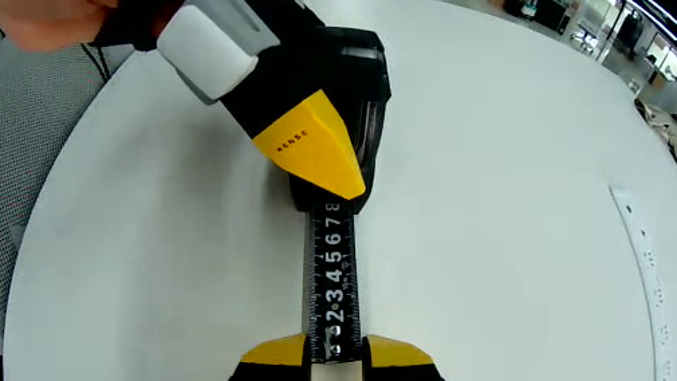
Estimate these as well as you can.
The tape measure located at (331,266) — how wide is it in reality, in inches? 0.9 in
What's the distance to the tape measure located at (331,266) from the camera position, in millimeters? 127 mm
